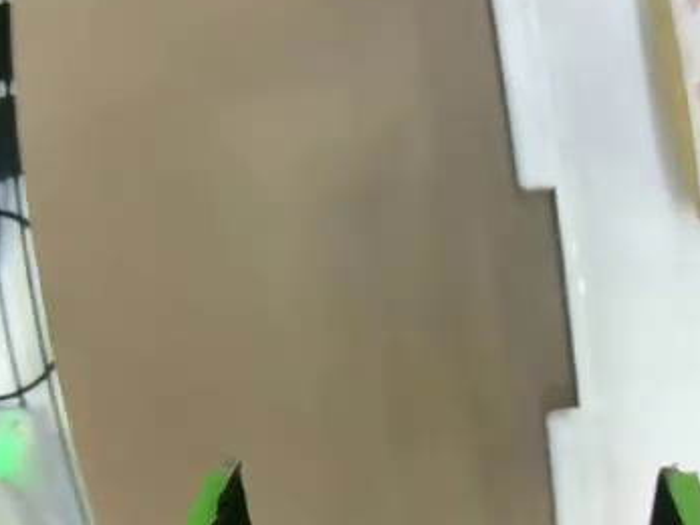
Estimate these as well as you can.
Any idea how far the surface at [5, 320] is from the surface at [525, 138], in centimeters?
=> 41.8 centimeters
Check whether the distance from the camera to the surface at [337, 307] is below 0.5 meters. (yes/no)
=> yes
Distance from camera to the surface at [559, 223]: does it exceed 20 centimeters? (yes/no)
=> yes
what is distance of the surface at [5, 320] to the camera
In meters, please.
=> 0.520 meters
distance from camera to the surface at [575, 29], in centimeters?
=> 30.6 centimeters
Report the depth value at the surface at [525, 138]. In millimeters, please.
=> 295 millimeters
